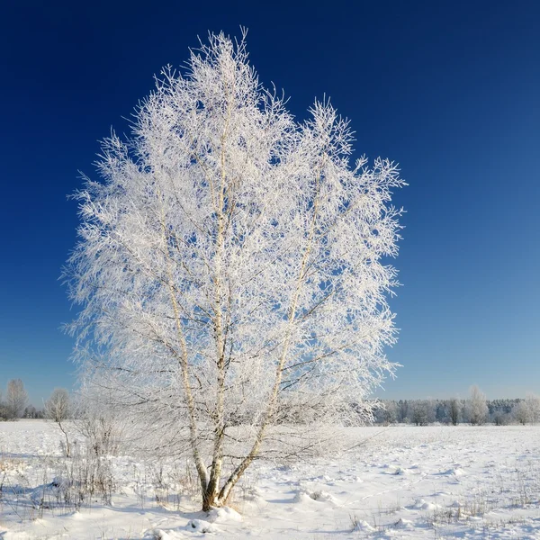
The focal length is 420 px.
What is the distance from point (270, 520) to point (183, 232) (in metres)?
4.78

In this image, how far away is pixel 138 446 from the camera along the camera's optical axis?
20.7 feet

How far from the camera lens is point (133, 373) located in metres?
6.25

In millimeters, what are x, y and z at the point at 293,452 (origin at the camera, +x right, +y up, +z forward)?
(374, -2860, 6633)

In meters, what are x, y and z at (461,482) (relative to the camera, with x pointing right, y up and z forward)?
(5.05, -5.63, 11.17)

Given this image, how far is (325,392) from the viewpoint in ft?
21.5

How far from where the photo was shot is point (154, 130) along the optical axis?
718 centimetres

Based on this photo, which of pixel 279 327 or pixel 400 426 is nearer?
pixel 279 327

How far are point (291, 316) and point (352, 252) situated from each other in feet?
4.83

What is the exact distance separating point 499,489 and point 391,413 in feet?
13.7

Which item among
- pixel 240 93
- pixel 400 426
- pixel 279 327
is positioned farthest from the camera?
pixel 400 426

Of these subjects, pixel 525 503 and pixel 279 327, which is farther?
pixel 525 503

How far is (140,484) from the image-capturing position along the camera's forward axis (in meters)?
8.98

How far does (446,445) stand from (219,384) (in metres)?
23.0

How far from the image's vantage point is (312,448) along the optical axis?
659cm

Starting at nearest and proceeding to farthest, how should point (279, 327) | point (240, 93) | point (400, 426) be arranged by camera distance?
point (279, 327) → point (240, 93) → point (400, 426)

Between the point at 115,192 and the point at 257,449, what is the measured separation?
4940 millimetres

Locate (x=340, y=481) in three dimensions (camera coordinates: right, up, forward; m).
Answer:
(1.93, -5.77, 11.55)

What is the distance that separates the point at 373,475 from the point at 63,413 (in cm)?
1124

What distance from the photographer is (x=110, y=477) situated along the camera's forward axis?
8055mm

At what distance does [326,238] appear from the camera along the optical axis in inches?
283

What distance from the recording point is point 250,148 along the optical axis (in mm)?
7027

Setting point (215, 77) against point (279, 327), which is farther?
point (215, 77)
